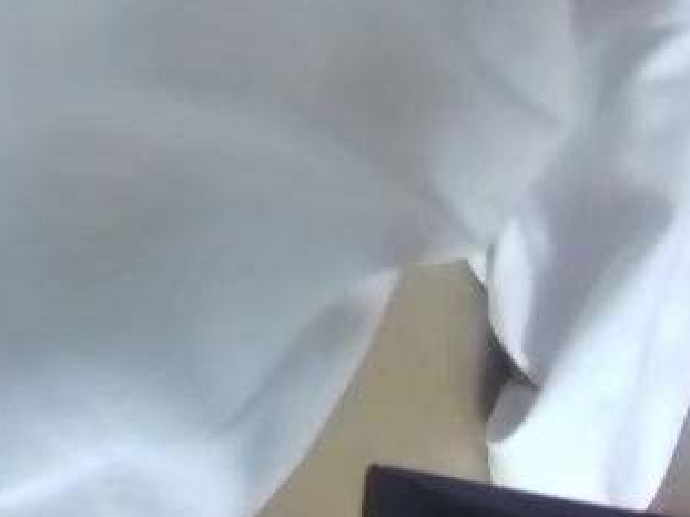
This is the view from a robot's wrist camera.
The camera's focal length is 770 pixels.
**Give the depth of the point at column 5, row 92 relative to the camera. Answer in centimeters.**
10.3

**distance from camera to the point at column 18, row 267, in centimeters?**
10.2

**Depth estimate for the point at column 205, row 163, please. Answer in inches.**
5.3

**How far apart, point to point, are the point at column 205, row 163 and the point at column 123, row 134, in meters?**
0.018

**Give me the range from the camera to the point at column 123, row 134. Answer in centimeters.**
12.0

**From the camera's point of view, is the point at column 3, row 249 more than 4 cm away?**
Yes

